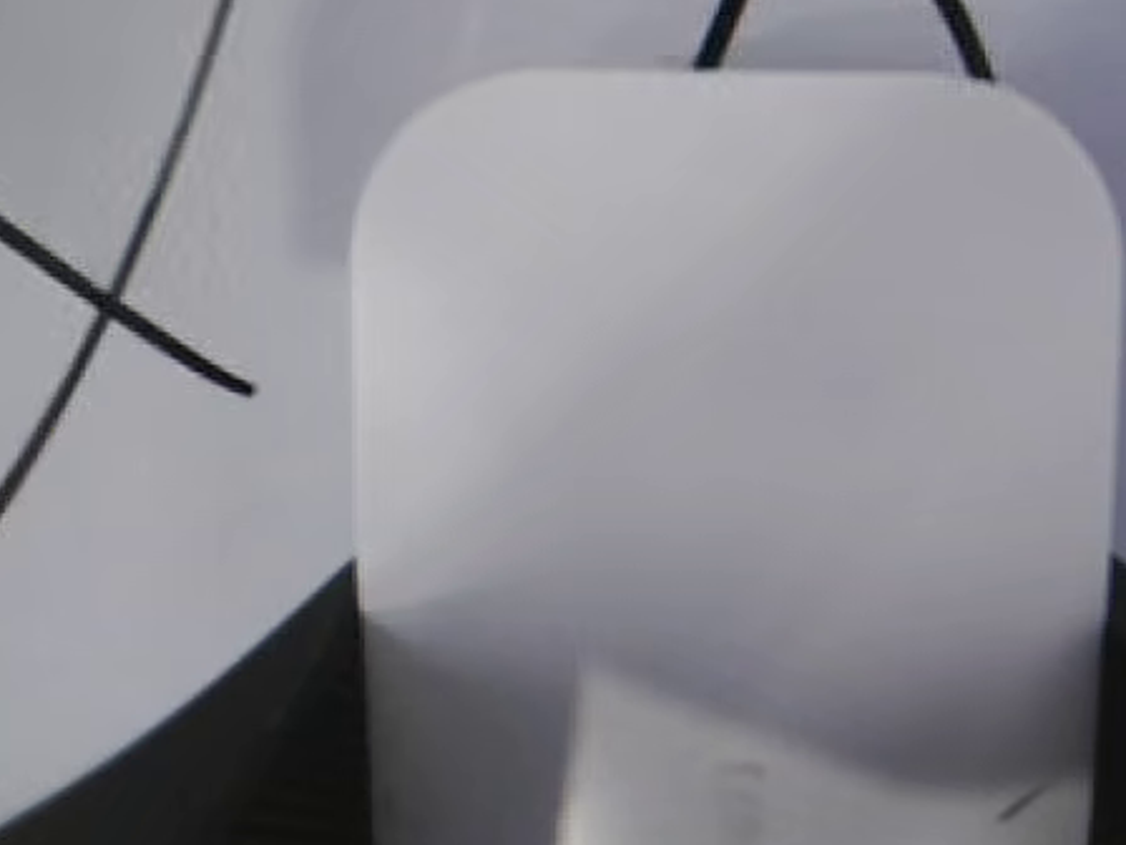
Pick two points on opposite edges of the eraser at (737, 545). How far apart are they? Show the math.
Physical size ≈ 6.1 cm
Edges: (358, 545), (1109, 545)
Apparent size = 1109 - 358 = 751 px
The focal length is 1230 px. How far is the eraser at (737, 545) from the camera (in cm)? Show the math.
Distance from the camera = focal length · physical size / apparent size = 1230 · 6.1 / 751 = 10.0 cm
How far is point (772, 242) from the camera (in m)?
0.098
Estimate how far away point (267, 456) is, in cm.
13.2
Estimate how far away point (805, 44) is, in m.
0.119
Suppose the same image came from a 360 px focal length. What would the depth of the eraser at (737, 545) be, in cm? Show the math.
Distance from the camera = focal length · physical size / apparent size = 360 · 6.1 / 751 = 2.9 cm
